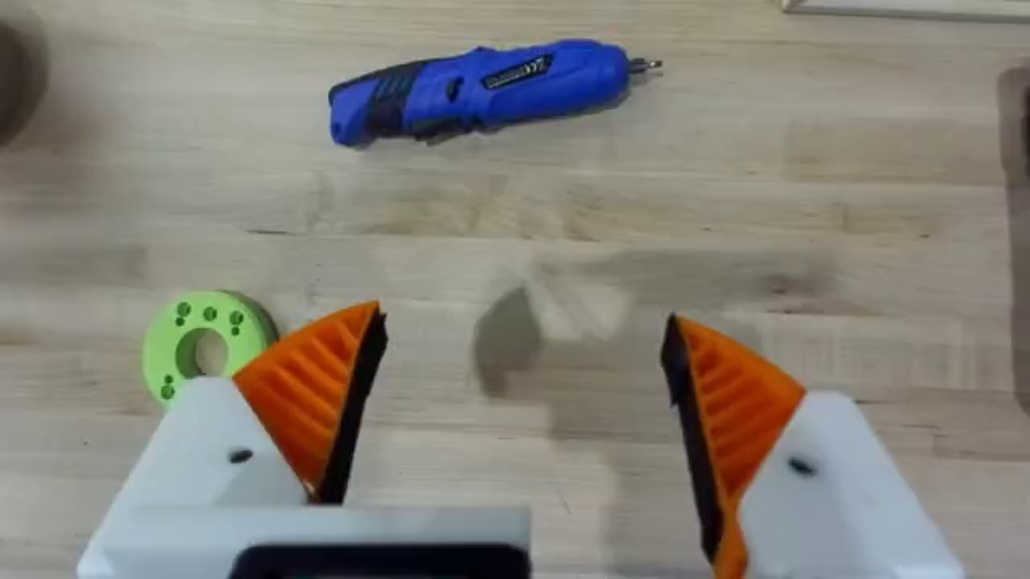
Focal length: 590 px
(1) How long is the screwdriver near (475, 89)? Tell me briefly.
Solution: Looks like 22.4 cm.
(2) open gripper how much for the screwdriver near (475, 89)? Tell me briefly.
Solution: Best guess: 5.2 cm.
